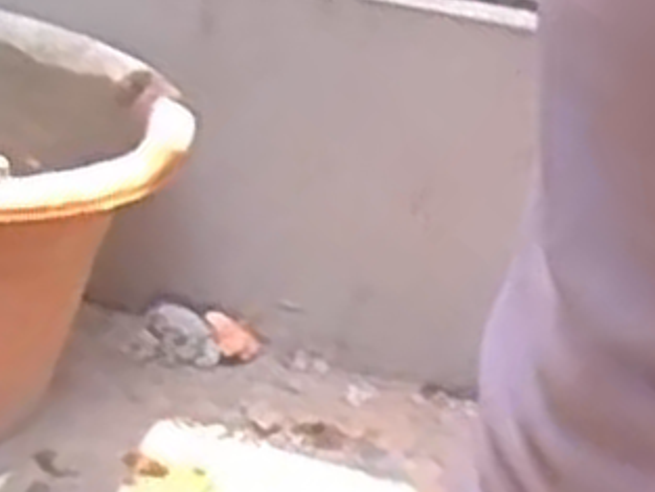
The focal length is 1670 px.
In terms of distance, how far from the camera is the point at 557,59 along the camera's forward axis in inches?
12.04

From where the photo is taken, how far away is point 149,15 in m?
0.833

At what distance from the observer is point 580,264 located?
1.012 ft

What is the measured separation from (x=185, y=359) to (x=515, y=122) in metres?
0.207

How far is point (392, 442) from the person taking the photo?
833 mm

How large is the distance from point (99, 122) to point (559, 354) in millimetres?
576

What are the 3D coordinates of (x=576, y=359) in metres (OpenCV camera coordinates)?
(0.045, 0.021, 0.317)

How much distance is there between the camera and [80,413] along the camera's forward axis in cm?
80.4

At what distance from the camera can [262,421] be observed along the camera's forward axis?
2.709 ft

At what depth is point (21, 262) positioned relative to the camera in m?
0.706

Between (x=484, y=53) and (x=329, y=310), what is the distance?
152 millimetres

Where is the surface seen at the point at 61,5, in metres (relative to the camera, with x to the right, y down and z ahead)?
(-0.131, -0.119, 0.822)

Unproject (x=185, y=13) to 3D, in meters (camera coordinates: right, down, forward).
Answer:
(-0.071, -0.116, 0.838)

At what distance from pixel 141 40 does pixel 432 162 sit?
162mm

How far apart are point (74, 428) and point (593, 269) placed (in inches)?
20.44

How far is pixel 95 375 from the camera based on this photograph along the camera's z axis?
83.9cm

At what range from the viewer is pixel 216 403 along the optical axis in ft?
2.741
